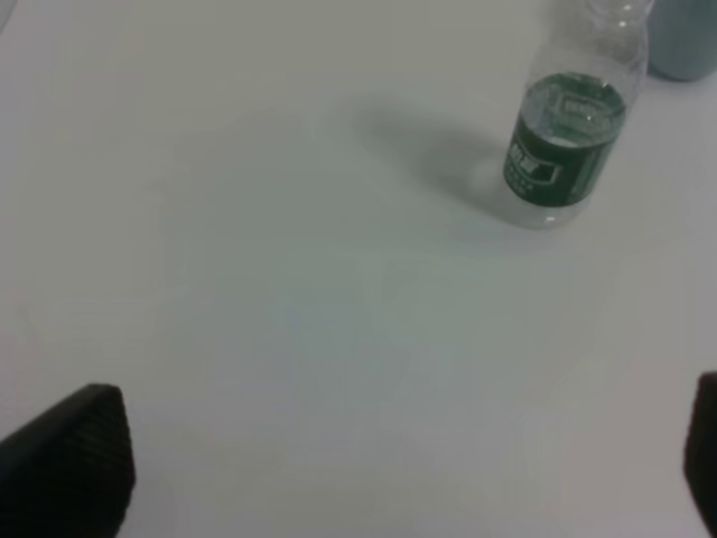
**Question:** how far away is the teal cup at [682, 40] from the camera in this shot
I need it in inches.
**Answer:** About 18.8 in from the camera.

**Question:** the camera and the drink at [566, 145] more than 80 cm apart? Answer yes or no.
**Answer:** No.

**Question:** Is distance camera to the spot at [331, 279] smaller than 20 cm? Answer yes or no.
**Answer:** No.

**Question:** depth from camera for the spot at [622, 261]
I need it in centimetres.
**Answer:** The depth is 41.1 cm.

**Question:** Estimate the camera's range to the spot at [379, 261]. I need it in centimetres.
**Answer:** Its depth is about 40.4 cm.

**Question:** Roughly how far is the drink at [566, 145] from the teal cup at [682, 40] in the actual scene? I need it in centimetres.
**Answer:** My estimate is 19.6 cm.

